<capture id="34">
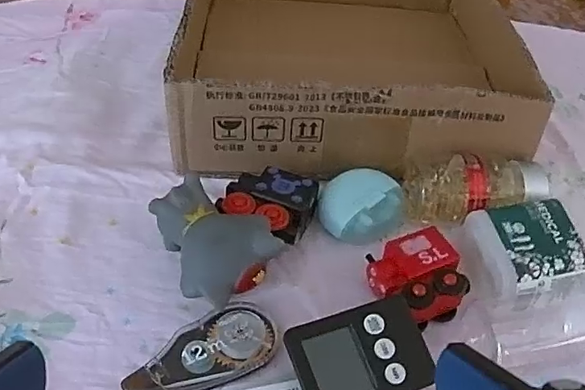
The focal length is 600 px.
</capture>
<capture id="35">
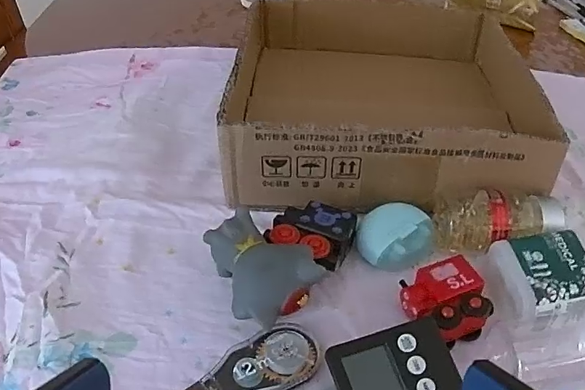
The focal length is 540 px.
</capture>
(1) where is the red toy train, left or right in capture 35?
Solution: right
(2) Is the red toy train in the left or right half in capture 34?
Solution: right
